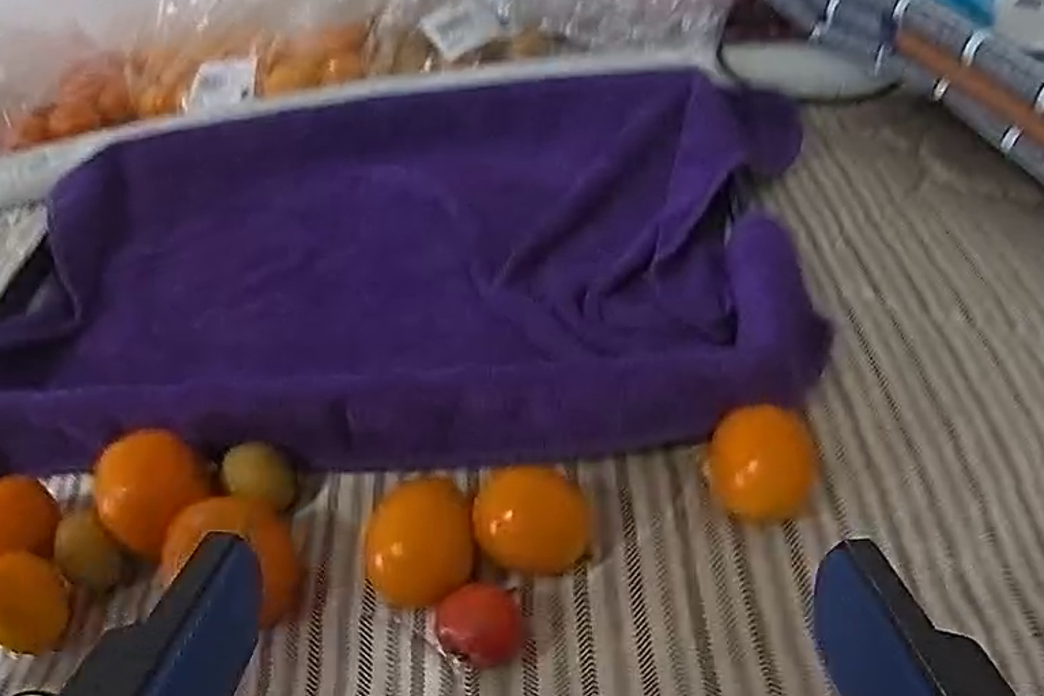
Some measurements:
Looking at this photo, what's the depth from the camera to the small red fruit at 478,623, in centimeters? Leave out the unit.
21.1
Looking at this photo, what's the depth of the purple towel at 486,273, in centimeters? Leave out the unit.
33.4
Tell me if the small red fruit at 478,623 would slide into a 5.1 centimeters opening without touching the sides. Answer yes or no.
yes
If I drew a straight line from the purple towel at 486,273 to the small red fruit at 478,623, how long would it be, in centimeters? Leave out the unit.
15.8
